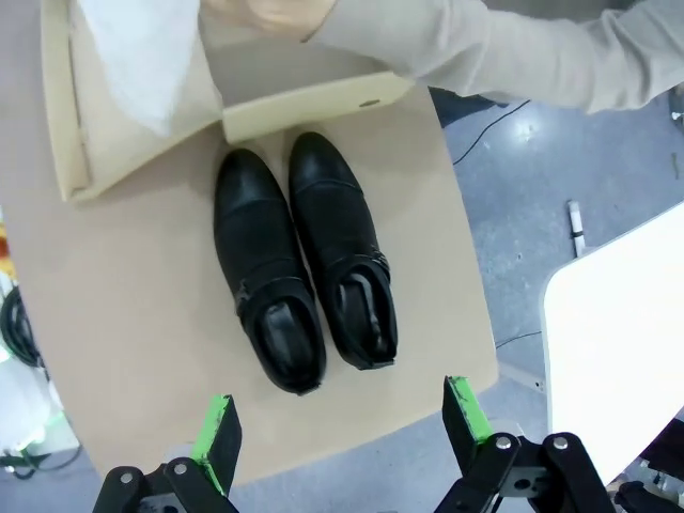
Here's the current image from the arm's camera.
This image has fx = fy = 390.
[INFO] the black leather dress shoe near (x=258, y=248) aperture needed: 8.0 cm
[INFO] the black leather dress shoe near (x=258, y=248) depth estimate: 37.7 cm
